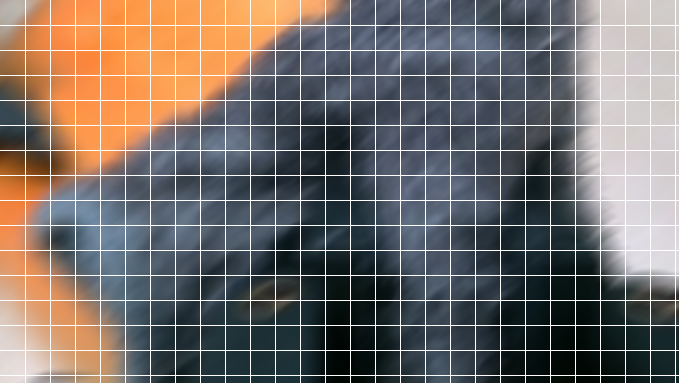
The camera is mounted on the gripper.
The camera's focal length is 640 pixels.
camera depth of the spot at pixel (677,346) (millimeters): 61
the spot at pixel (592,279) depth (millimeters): 72
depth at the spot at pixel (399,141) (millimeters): 82
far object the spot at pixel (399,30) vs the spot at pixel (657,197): spot at pixel (657,197)
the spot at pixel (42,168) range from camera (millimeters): 151
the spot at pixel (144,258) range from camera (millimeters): 94
